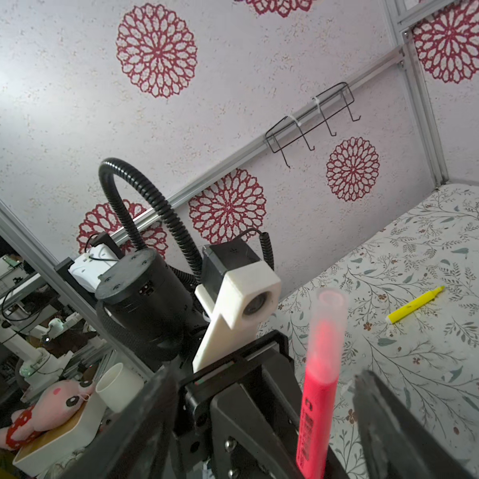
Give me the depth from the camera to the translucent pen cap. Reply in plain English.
108 mm.

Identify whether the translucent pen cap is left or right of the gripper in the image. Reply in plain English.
Right for the translucent pen cap.

